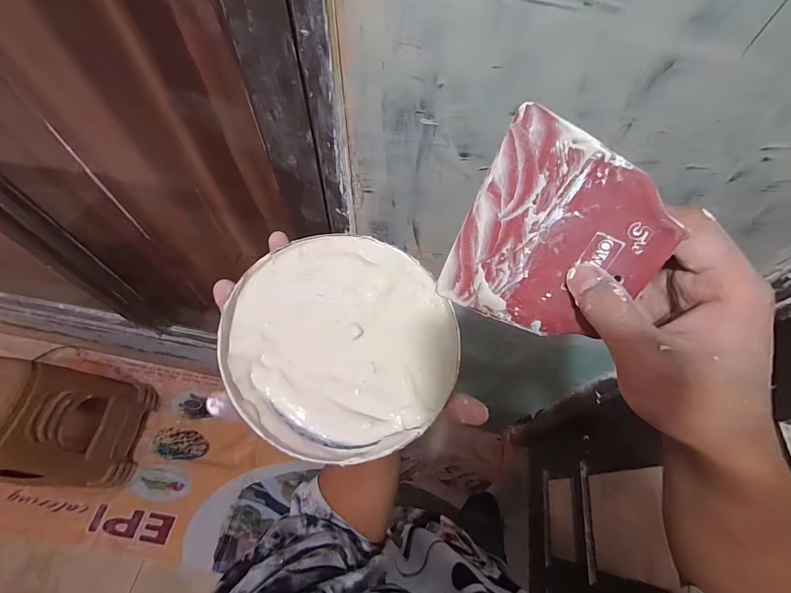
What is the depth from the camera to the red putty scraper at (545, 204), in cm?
20.2
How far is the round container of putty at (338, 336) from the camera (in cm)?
22.5
